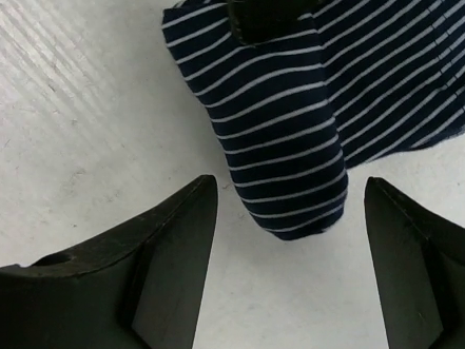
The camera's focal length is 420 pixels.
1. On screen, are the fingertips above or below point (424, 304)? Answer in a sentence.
The fingertips appear above point (424, 304) in the image.
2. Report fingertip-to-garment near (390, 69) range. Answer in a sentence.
The garment near (390, 69) is 0.06 m away.
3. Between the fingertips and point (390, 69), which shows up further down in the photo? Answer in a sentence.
In the photo, the fingertips appear further down.
